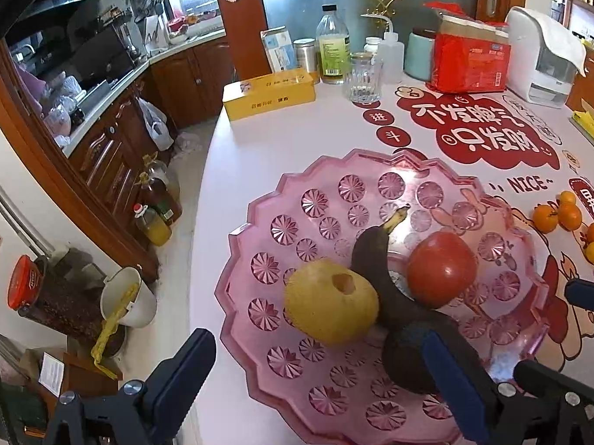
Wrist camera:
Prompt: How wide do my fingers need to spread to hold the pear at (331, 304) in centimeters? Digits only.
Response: 7

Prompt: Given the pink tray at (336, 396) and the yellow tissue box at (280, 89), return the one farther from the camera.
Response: yellow tissue box

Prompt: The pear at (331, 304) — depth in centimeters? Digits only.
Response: 18

